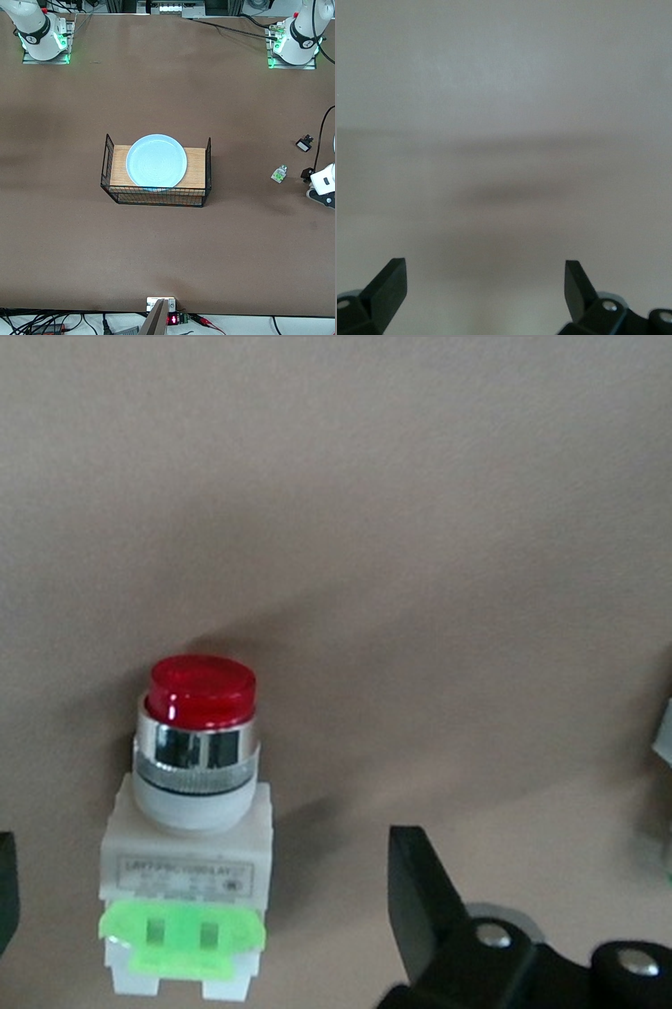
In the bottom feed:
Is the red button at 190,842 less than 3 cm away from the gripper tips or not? yep
